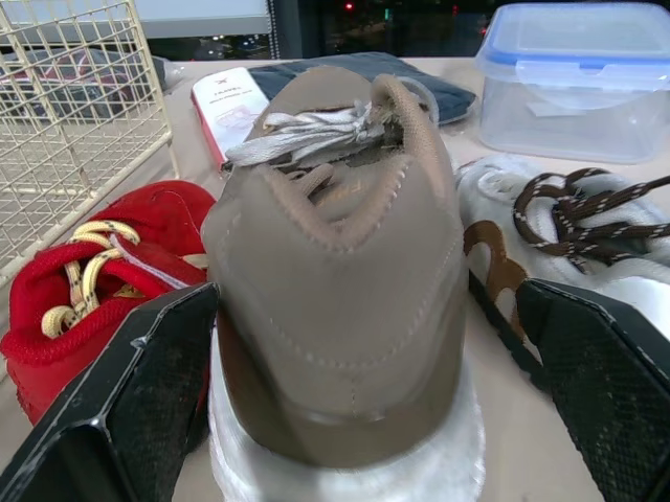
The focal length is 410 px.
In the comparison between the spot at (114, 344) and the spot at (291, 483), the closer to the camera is the spot at (114, 344).
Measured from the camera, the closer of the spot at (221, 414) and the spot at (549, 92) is the spot at (221, 414).
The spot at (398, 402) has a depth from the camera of 0.089 meters.
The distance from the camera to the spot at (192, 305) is 0.081 meters.
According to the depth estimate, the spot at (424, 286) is 0.086 meters from the camera.
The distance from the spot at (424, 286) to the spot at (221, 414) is 0.070 meters.
